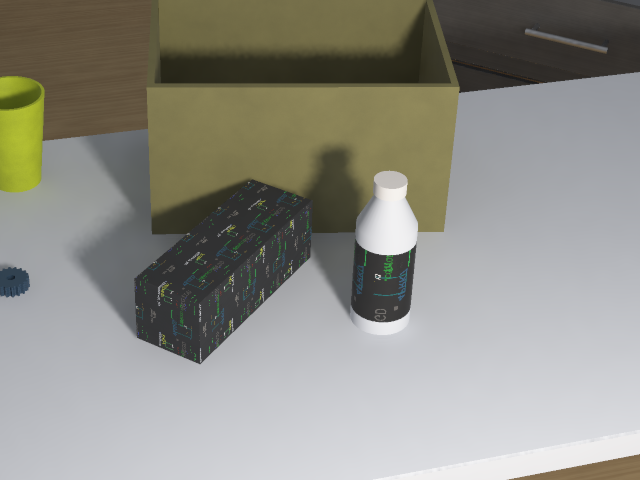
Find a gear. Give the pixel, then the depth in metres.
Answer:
[13,282], 1.346 metres

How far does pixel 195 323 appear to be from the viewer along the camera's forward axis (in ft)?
4.10

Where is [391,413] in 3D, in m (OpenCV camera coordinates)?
(0.062, 0.151, 1.232)

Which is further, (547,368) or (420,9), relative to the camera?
(420,9)

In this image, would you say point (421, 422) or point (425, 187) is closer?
point (421, 422)

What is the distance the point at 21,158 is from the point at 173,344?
0.31m

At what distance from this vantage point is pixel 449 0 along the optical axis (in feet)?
7.71

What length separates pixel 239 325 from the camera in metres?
1.32

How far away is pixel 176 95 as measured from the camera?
1.35 meters

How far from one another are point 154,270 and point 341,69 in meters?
0.40

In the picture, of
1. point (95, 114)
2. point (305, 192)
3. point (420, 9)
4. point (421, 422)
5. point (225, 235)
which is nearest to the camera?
point (421, 422)

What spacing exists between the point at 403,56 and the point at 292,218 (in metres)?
0.30

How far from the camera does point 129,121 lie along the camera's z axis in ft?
9.88

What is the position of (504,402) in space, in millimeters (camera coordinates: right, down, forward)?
(163, 143, 1250)

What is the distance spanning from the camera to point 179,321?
1.26m

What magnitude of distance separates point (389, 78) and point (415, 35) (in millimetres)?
59

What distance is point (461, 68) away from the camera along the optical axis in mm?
2659

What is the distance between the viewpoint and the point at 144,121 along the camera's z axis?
3.01 meters
